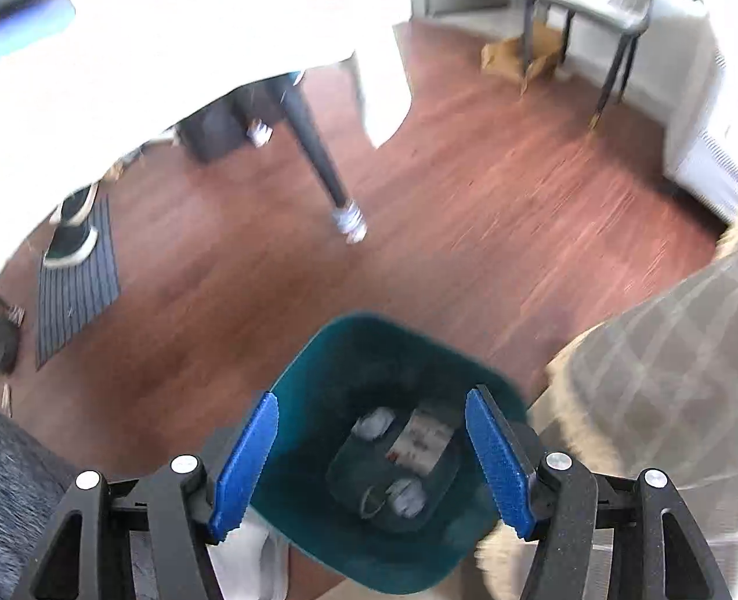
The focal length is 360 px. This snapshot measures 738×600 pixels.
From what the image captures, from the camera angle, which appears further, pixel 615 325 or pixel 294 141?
pixel 294 141

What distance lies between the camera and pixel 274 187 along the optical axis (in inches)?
35.07

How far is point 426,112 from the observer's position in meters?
1.021

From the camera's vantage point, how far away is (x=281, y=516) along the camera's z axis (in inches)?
11.31

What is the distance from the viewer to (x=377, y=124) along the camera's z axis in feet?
1.475

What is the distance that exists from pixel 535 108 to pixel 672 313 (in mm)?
1183

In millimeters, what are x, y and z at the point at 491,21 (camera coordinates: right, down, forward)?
(742, -1686, 1576)

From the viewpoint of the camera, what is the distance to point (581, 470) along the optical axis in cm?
6.6

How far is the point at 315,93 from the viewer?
1.165 metres

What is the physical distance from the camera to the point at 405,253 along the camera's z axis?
73.6cm

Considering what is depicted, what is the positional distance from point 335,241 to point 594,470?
674 mm

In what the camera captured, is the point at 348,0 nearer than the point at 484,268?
Yes

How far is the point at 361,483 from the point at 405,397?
0.511ft

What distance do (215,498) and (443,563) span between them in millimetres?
283

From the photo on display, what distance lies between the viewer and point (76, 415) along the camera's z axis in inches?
23.77

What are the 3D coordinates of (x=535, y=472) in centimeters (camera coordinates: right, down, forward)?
(3.9, 4.1, 7.1)
